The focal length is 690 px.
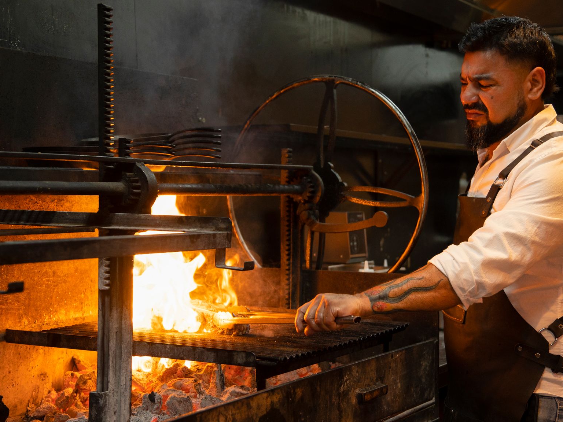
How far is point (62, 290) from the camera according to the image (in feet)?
7.06

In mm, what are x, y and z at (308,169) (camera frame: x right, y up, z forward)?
(93, 141, 2366)

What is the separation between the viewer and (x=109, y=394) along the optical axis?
4.74 ft

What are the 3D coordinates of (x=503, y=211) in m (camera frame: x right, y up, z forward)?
(0.46, 0.00, 1.42)

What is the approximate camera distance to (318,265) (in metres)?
2.63

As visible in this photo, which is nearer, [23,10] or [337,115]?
[23,10]

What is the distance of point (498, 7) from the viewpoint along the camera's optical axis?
3.51m

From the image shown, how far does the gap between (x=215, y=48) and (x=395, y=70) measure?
68.0 inches

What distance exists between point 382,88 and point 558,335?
9.61 feet

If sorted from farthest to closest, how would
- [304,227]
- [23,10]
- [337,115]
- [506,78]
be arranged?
1. [337,115]
2. [304,227]
3. [23,10]
4. [506,78]

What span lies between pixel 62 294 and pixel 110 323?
79 centimetres

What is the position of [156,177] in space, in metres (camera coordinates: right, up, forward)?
(-0.36, 0.10, 1.98)

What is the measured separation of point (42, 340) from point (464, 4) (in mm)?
2541

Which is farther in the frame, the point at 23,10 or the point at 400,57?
the point at 400,57

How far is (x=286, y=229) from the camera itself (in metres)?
2.48

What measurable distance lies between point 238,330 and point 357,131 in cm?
205

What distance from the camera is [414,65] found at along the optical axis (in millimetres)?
4616

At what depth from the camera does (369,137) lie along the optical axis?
3346mm

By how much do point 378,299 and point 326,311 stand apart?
0.13 m

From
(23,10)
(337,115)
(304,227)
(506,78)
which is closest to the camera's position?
(506,78)

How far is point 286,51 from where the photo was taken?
346 centimetres

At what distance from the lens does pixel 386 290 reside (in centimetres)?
145

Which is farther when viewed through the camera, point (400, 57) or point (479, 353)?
point (400, 57)
